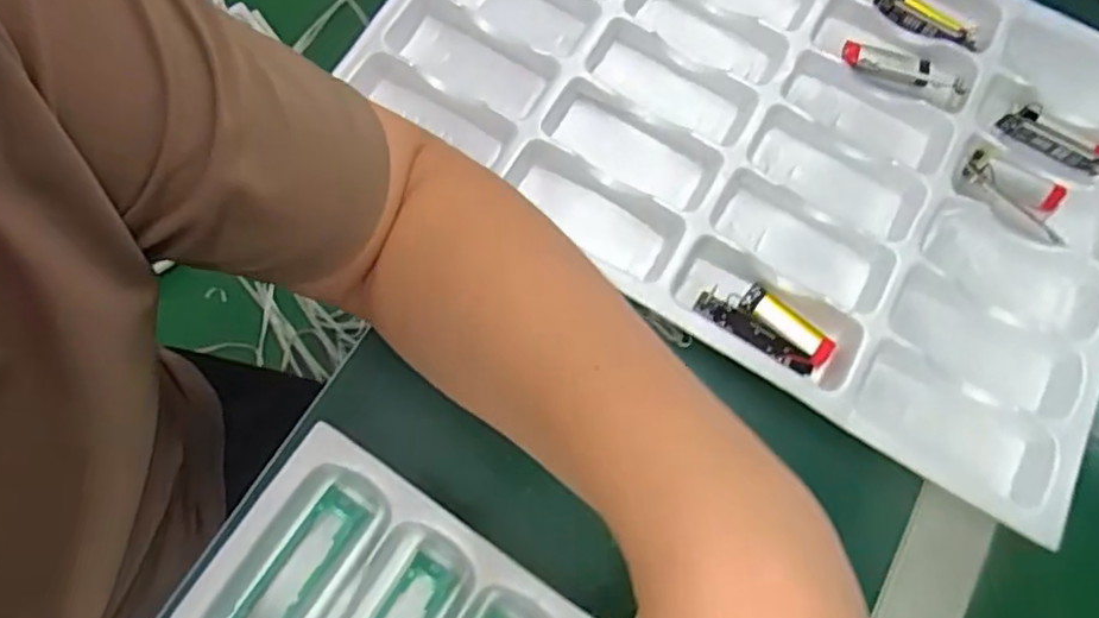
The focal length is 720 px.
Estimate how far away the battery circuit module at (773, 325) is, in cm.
39.8
